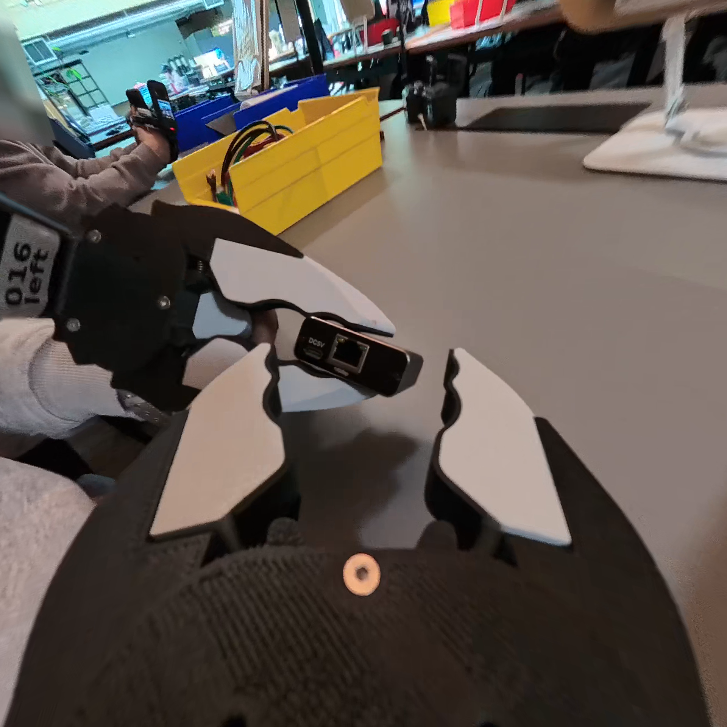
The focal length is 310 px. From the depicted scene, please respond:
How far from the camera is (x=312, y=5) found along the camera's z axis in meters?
4.747

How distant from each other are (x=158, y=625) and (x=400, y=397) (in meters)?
0.184

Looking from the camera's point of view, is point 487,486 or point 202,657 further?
point 487,486

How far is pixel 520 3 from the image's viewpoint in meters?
1.668

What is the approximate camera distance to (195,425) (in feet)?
0.276

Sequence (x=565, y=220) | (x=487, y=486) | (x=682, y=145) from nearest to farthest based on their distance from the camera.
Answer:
(x=487, y=486) < (x=565, y=220) < (x=682, y=145)

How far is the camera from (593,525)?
0.062 meters

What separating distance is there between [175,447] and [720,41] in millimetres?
2816

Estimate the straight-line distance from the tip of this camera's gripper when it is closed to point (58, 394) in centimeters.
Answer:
23.5

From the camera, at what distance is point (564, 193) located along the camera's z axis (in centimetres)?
33.6

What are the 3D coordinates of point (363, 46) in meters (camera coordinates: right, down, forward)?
(0.001, -2.306, 2.215)

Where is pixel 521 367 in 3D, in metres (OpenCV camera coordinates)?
(0.109, 0.003, 0.209)

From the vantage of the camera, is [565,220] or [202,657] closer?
[202,657]

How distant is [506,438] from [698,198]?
14.46 inches

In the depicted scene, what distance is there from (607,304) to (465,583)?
25.3cm

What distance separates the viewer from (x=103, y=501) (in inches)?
2.54

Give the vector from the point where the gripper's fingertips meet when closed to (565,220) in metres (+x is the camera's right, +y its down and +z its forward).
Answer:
(0.203, -0.136, 0.160)

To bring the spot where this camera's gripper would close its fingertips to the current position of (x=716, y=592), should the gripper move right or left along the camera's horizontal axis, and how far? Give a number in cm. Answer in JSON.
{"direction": "right", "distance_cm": 14.0}

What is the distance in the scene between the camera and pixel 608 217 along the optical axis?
0.291 m

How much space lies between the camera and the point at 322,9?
16.267 ft

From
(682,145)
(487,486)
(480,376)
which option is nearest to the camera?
(487,486)

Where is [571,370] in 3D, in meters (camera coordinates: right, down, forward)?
(0.136, 0.004, 0.199)

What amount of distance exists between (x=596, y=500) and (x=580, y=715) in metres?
0.041

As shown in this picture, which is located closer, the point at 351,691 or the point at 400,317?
the point at 351,691

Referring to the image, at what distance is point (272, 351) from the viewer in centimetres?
12.2

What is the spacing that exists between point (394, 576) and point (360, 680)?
13mm

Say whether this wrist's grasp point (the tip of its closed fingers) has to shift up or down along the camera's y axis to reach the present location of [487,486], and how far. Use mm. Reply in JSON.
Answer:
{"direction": "down", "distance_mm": 35}
